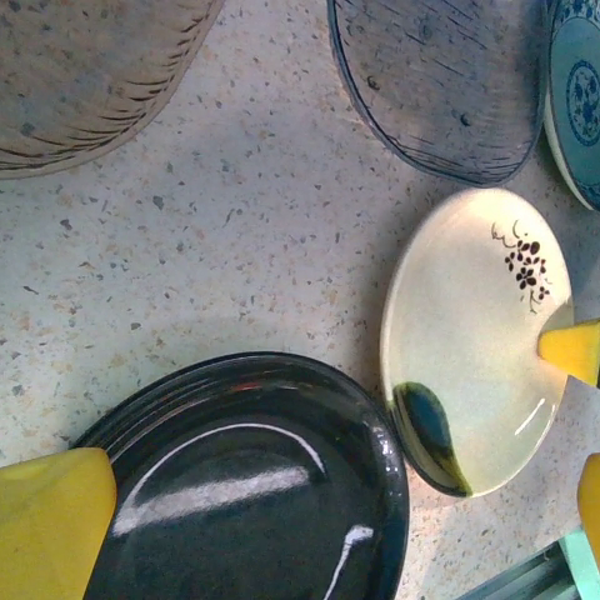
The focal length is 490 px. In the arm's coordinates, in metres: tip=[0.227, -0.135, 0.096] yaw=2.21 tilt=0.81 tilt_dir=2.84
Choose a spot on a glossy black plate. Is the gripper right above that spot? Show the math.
Glossy black plate: at (250, 488)
Where the gripper would land: (190, 405)
Error right in the image ~ 0.027 m
Error up in the image ~ -0.036 m
Image right, in the arm's axes = (cos(yaw), sin(yaw)) = (cos(2.21), sin(2.21)) = (-0.597, 0.803)
Image up, in the arm's axes = (-sin(yaw), cos(yaw)) = (-0.803, -0.597)
Move = error right * image right + error up * image up = 0.027 * (-0.597, 0.803) + (-0.036) * (-0.803, -0.597) = (0.013, 0.043) m
Target = tip + move = (0.227, -0.135) + (0.013, 0.043) = (0.240, -0.092) m
Distance to move = sqrt(0.013**2 + 0.043**2) = 0.045 m
Lined up (within 0.02 m)? 0.045 >= 0.02, so no
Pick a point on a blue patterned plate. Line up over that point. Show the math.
Blue patterned plate: at (594, 94)
Where the gripper would land: (190, 405)
Error right in the image ~ 0.282 m
Error up in the image ~ 0.164 m
Image right, in the arm's axes = (cos(yaw), sin(yaw)) = (cos(2.21), sin(2.21)) = (-0.597, 0.803)
Image up, in the arm's axes = (-sin(yaw), cos(yaw)) = (-0.803, -0.597)
Move = error right * image right + error up * image up = 0.282 * (-0.597, 0.803) + 0.164 * (-0.803, -0.597) = (-0.300, 0.129) m
Target = tip + move = (0.227, -0.135) + (-0.300, 0.129) = (-0.073, -0.006) m
Distance to move = sqrt((-0.300)**2 + 0.129**2) = 0.327 m
Lined up already (within 0.02 m)? 0.327 >= 0.02, so no
